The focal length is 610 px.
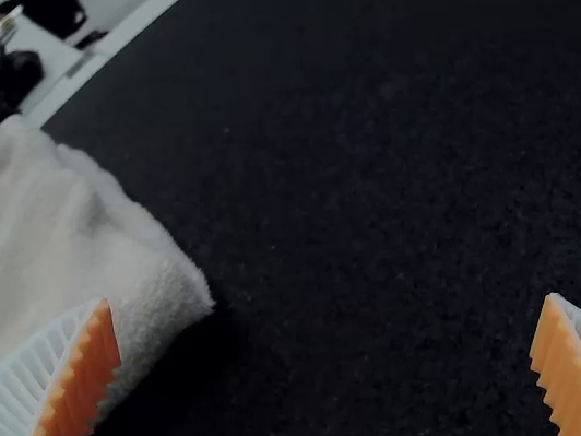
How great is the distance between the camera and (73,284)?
0.229 m

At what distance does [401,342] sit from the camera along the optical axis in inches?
6.91

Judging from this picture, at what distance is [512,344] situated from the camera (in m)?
0.153

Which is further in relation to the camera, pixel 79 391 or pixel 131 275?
pixel 131 275

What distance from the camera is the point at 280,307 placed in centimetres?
21.4

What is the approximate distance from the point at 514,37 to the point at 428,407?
0.169 m

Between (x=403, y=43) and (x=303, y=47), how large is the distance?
0.076 m

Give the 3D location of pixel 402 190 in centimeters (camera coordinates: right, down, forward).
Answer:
(4.1, -1.0, 21.8)

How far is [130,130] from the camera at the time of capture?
0.408 m

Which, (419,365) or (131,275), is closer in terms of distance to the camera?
(419,365)

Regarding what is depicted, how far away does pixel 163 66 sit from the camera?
463 mm

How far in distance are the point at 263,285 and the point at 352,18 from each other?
0.608ft

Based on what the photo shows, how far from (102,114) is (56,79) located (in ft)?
1.199

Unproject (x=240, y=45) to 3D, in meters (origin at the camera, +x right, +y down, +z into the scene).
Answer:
(-0.035, -0.118, 0.398)

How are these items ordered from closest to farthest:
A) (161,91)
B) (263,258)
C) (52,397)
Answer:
1. (52,397)
2. (263,258)
3. (161,91)

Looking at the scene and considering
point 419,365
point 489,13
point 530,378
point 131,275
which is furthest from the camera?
point 489,13

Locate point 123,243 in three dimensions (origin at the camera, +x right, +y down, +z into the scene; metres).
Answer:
(-0.068, 0.010, 0.237)

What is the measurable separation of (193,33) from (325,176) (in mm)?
283

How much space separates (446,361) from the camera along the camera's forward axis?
0.533 feet

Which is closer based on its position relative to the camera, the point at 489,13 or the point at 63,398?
the point at 63,398

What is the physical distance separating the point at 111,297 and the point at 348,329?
8.4cm

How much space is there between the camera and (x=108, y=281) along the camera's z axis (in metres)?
0.217

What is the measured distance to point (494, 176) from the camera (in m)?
0.197
